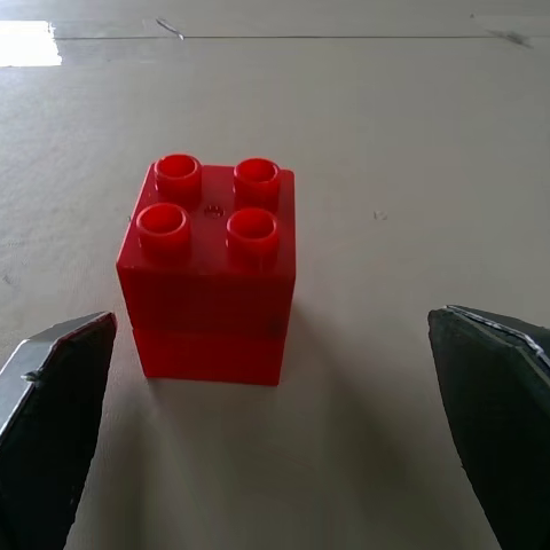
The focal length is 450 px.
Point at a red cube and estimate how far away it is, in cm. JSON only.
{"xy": [209, 268], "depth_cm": 8.5}
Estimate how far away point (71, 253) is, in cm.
13.5
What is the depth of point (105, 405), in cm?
10.5
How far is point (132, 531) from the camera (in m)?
0.086
